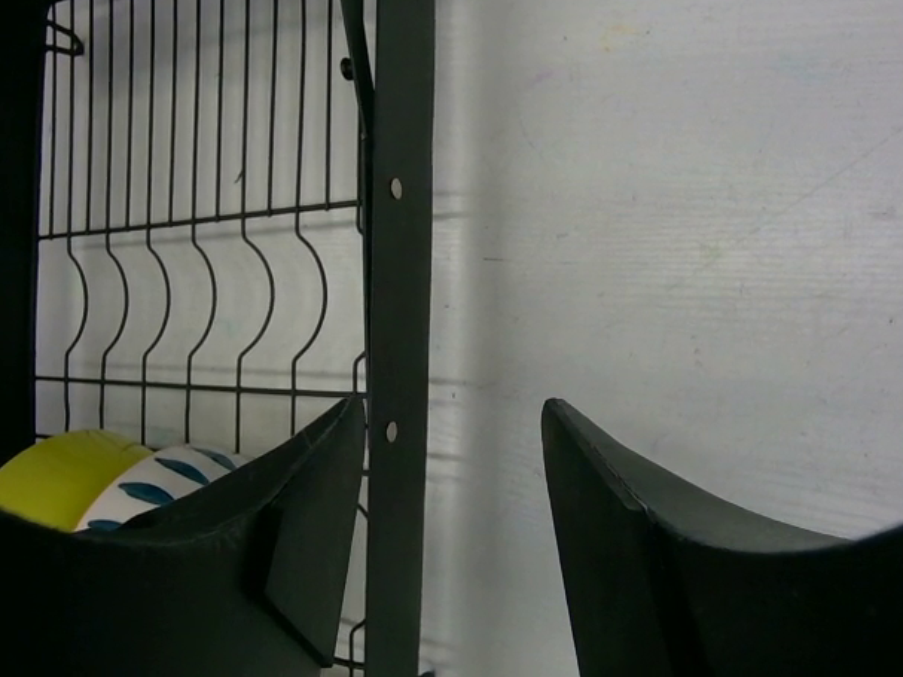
Q1. What forward distance along the gripper's axis separates the fingertips from the yellow-green bowl at (51, 481) (cm)?
A1. 3.6

Q2. Please report the left/right offset of the rack at (219, 226) from the gripper. [cm]
A2. 14.0 to the left

Q3. how much do we shift the wrist sideways to center the fingers on the patterned bowl at (173, 472)
[cm]
A3. 12.1 to the left

Q4. Looking at the gripper, is the yellow-green bowl at (51, 481) off to its left or its right?
A4. left

